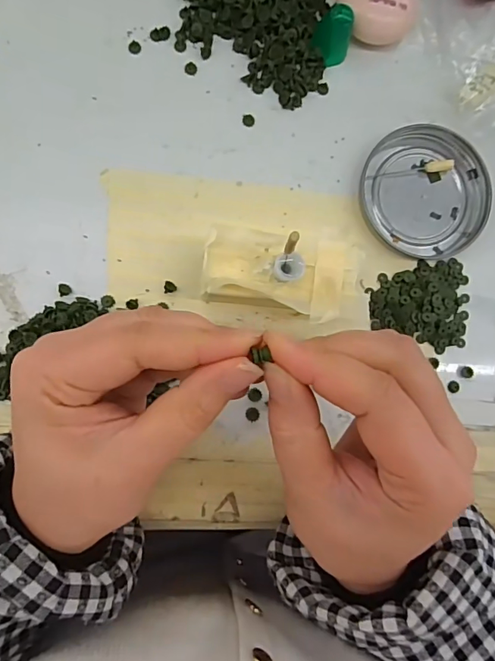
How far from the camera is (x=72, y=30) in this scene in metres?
0.260

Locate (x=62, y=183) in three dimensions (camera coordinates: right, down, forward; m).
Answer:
(-0.105, -0.083, 0.255)

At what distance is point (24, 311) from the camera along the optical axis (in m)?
0.249

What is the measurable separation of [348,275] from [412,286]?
5.7 centimetres

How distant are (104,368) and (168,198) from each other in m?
0.137

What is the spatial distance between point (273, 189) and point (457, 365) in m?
0.153

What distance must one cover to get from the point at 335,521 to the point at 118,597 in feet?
0.327

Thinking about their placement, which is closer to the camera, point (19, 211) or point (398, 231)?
point (19, 211)

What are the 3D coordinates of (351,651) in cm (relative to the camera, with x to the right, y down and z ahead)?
(5.3, 16.2, 23.7)

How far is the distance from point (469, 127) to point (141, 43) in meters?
0.199

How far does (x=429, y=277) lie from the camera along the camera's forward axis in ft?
0.915

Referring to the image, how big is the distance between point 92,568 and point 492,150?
315 millimetres

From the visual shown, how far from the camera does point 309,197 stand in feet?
0.902

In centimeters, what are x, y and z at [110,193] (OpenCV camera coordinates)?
(-7.8, -7.8, 25.7)

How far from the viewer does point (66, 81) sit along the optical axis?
257 mm

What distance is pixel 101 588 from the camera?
0.186 m

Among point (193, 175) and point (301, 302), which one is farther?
point (193, 175)

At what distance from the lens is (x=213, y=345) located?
0.519 feet

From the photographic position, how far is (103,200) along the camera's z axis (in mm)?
257

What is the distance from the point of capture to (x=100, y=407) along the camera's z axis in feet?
0.555
